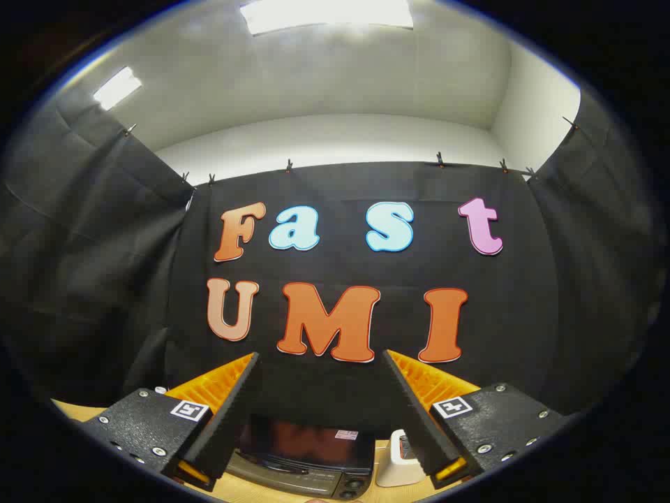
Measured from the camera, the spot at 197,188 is 46.5 in away.
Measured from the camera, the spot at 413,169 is 36.6 in away.
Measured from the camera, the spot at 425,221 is 31.6 in away.
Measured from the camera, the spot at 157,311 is 31.2 in away.
